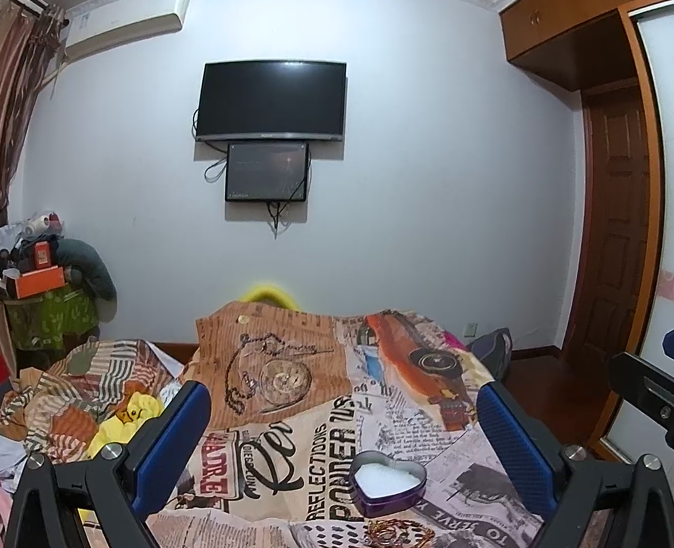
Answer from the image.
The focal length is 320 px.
range delta point (x=586, y=428) minus point (x=207, y=485) ... 813 mm.
range to point (x=116, y=205) ... 1400 mm.
measured depth of point (x=155, y=77) ... 1296 mm.
